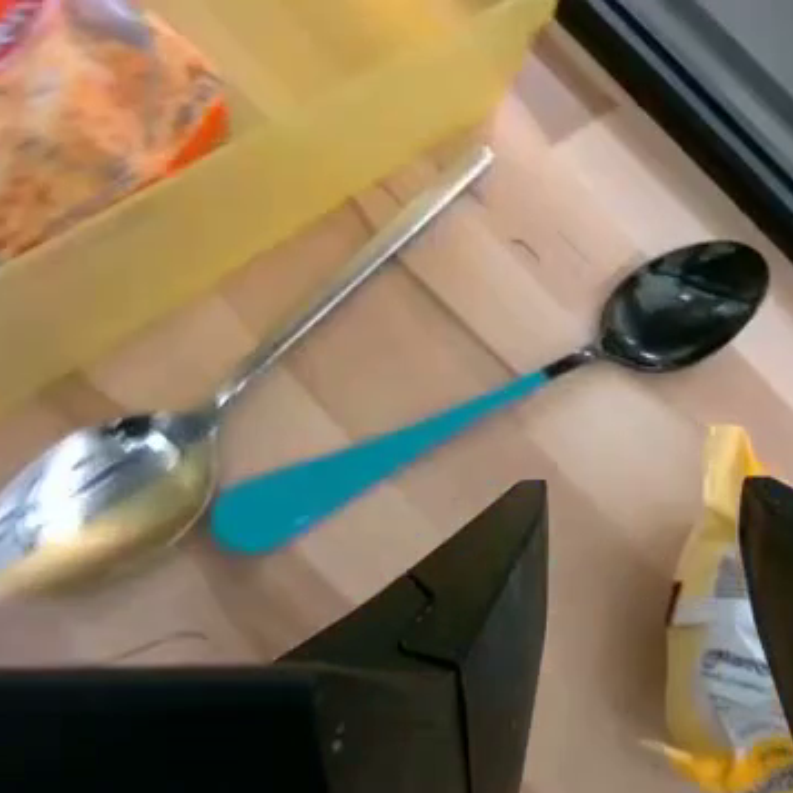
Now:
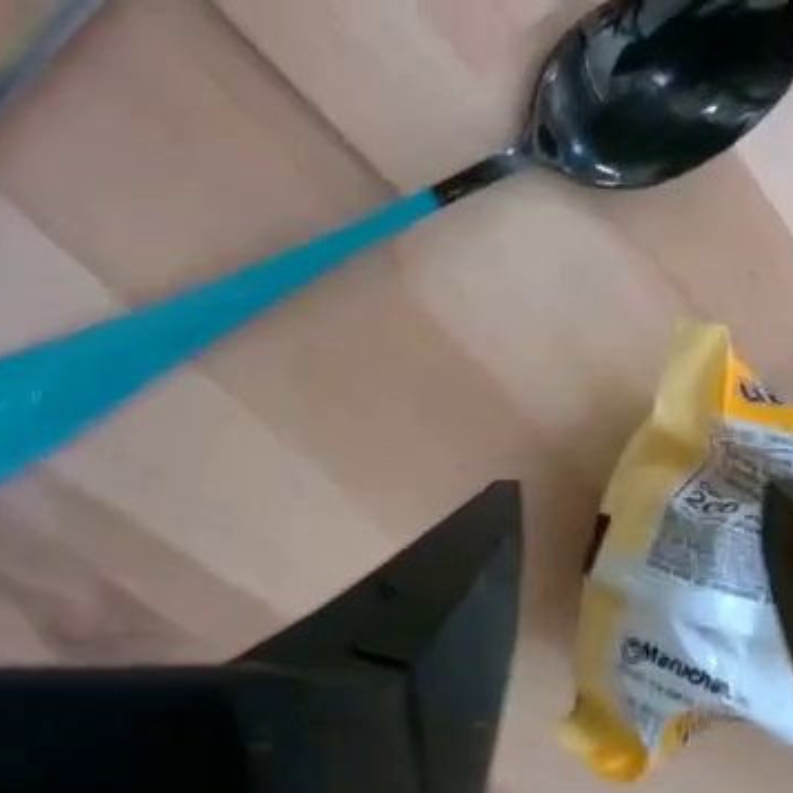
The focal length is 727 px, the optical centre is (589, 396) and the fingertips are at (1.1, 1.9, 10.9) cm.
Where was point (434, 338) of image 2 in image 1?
[544, 470]
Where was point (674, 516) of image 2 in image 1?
[728, 562]
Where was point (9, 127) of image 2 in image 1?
[304, 346]
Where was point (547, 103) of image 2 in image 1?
[612, 318]
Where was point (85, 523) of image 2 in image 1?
[310, 587]
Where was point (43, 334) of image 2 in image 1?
[304, 459]
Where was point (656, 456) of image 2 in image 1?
[710, 536]
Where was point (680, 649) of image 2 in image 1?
[746, 649]
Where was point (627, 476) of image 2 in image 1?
[691, 553]
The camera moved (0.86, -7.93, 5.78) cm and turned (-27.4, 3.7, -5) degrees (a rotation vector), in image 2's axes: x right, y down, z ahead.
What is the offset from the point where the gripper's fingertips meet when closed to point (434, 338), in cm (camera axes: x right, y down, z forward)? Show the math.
Same point in image 1: (544, 470)
Lens distortion: small
Without the rotation = (544, 470) rotated by (27.4, -3.7, 5) degrees = (500, 101)
Disparity in y = 101 - 338 = -237 px
Pixels from centre = 101 - 396 = -295 px
Depth = (focal length · move down - pixels from centre · move ahead) / disparity = (727 · (-7.93) - (-295) · 5.78) / (-237) = (-5765.11 - (-1705.1)) / (-237) = -4060.01 / (-237) = 17.1 cm
Right of the camera = (x - centre x) · depth / focal length = (434 - 589) · 17.1 / 727 = -3.6 cm
Down from the camera = (y - centre y) · depth / focal length = (338 - 396) · 17.1 / 727 = -1.4 cm
From the fingertips = (right, down, depth) - fingertips = (-3.6, -1.4, 17.1) - (1.1, 1.9, 10.9) = (-4.7, -3.3, 6.2) cm
Would the fingertips close on that exact spot? no
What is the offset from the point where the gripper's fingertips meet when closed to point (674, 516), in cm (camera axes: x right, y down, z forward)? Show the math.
Same point in image 1: (728, 562)
Lens distortion: small
Without the rotation = (728, 562) rotated by (27.4, -3.7, 5) degrees = (680, 217)
Disparity in y = 217 - 516 = -299 px
Pixels from centre = 217 - 396 = -179 px
Depth = (focal length · move down - pixels from centre · move ahead) / disparity = (727 · (-7.93) - (-179) · 5.78) / (-299) = (-5765.11 - (-1034.62)) / (-299) = -4730.49 / (-299) = 15.8 cm
Right of the camera = (x - centre x) · depth / focal length = (674 - 589) · 15.8 / 727 = 1.8 cm
Down from the camera = (y - centre y) · depth / focal length = (516 - 396) · 15.8 / 727 = 2.6 cm
From the fingertips = (right, down, depth) - fingertips = (1.8, 2.6, 15.8) - (1.1, 1.9, 10.9) = (0.7, 0.7, 4.9) cm
Would the fingertips close on that exact spot? no
